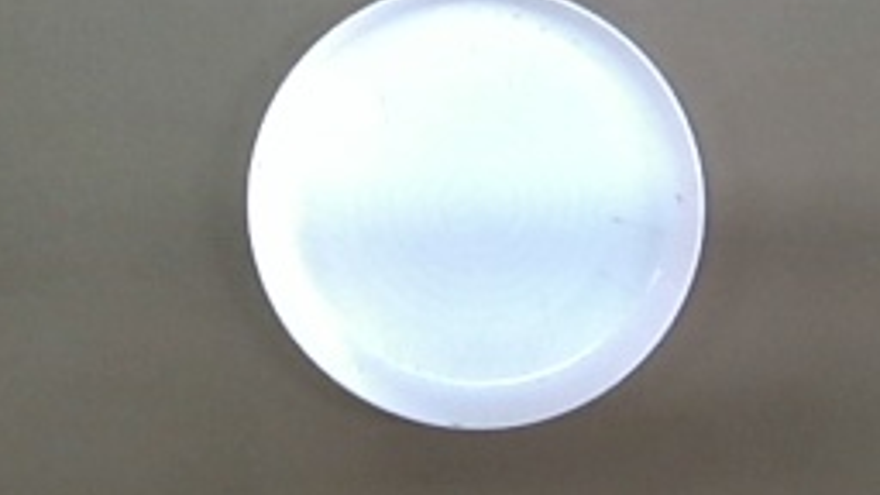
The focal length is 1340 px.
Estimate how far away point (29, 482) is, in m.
0.580
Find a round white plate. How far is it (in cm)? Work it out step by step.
Location: (476, 163)
Endpoints: (316, 44), (634, 363)
Size in pixels = √((634 − 316)² + (363 − 44)²) = 450 px
Physical size ≈ 18.4 cm
Distance = focal length × physical size ÷ size in pixels = 1340 × 18.4 ÷ 450 = 54.8 cm
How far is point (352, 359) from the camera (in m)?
0.561
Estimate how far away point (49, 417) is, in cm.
57.4
